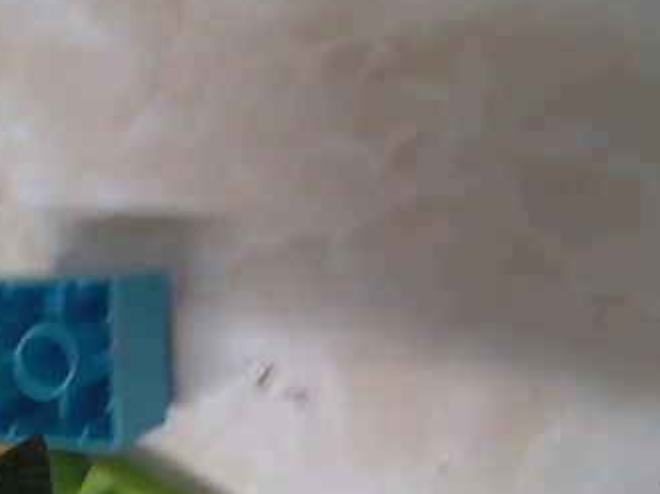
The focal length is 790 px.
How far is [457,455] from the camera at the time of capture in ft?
0.502

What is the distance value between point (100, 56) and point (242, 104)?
36mm

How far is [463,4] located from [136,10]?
7.2 centimetres

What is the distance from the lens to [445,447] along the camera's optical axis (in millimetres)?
154

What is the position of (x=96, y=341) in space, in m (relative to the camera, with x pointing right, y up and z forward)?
(-0.045, -0.018, 0.155)

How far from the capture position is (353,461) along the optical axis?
6.25 inches

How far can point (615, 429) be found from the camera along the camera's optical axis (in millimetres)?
145

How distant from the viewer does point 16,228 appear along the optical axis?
0.591ft

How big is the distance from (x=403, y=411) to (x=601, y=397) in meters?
0.037

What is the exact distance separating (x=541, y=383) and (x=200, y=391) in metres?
0.070

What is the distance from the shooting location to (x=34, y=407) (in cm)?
15.8

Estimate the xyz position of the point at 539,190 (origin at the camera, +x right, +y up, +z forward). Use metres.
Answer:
(0.040, 0.011, 0.147)

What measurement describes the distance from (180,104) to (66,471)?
8.1 centimetres

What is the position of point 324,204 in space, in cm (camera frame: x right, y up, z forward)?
(-0.1, 0.9, 16.0)

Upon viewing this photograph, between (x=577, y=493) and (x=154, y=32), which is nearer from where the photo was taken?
(x=577, y=493)

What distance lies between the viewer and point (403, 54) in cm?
15.4

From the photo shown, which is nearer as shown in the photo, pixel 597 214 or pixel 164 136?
pixel 597 214

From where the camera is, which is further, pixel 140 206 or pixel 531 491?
pixel 140 206

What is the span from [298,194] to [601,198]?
5.9 cm

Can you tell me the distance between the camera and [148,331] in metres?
0.160

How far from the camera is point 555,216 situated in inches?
5.78
